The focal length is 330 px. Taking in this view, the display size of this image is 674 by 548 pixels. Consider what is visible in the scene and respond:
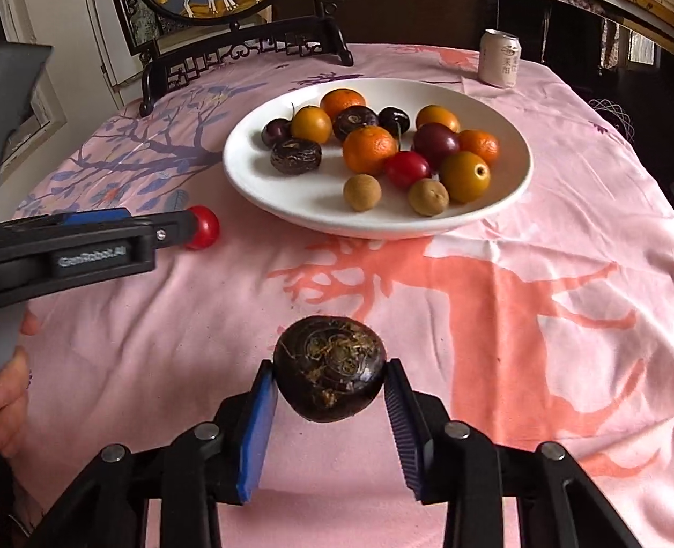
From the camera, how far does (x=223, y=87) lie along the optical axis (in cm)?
46.2

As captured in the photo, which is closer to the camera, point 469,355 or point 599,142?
point 469,355

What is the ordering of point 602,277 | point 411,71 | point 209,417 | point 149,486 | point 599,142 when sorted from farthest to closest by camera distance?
point 411,71
point 599,142
point 602,277
point 209,417
point 149,486

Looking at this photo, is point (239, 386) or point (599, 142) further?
point (599, 142)

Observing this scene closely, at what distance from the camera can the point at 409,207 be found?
0.224 meters

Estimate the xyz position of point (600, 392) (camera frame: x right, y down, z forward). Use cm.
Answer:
(14.6, 6.3, 13.0)

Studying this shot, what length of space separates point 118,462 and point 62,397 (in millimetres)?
162

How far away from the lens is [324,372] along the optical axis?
10.7cm

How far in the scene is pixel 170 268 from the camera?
0.217 meters

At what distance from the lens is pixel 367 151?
22.9 cm

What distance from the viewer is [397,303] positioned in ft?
0.604

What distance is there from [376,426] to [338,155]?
219mm

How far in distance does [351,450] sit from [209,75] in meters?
0.680

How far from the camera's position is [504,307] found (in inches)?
6.82

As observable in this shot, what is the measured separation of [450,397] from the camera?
0.147 metres

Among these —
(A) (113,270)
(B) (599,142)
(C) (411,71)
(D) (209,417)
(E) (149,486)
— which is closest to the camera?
(E) (149,486)

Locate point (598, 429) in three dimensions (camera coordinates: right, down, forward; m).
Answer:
(0.138, 0.080, 0.118)

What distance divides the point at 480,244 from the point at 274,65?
0.543 m

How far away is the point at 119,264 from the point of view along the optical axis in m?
0.108

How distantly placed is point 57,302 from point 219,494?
25.7 centimetres

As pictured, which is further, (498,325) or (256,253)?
(256,253)

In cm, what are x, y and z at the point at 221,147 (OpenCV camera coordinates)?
(-12.3, -13.6, 31.9)

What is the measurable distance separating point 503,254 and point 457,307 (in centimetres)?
5.6
